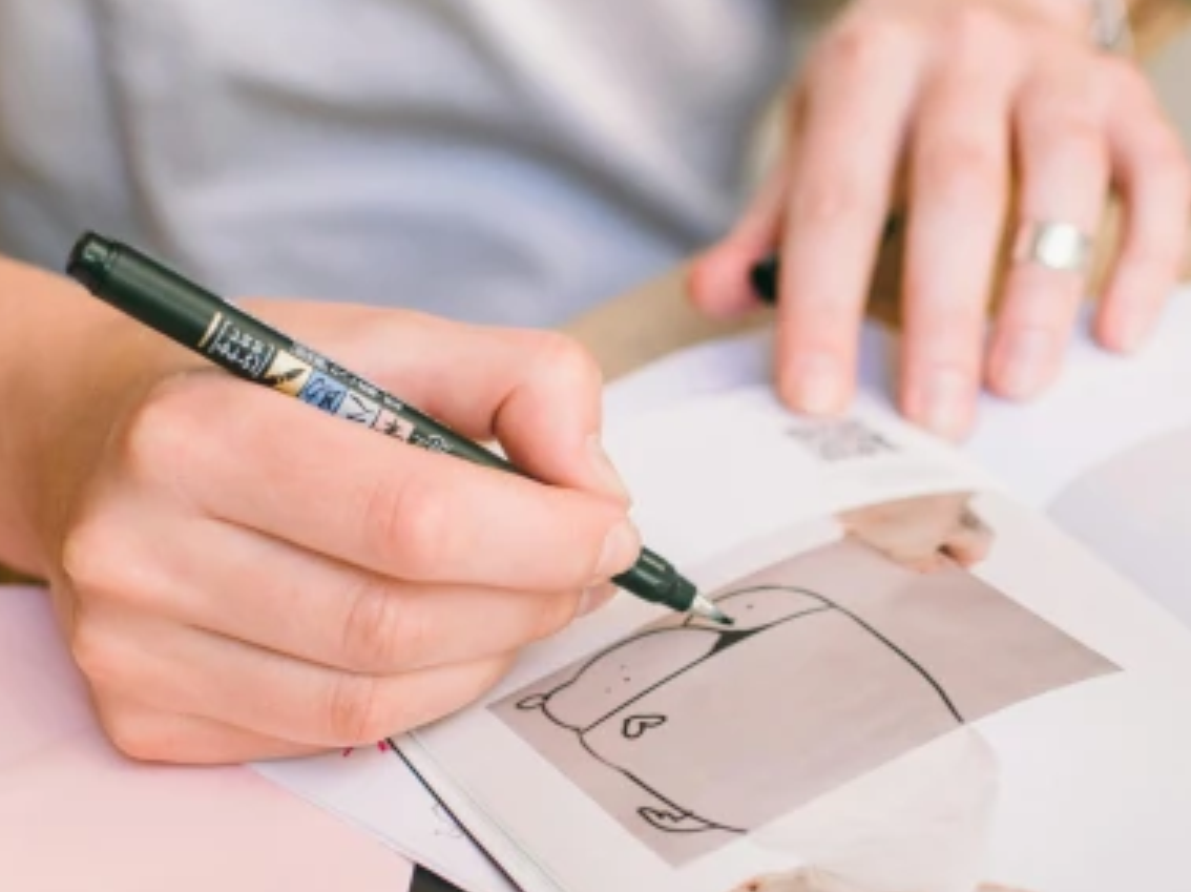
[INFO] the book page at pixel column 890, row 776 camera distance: 0.46 m
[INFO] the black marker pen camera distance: 0.45 m
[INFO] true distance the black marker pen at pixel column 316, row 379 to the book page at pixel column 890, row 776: 0.12 m
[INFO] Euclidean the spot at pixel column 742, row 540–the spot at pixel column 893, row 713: 0.07 m
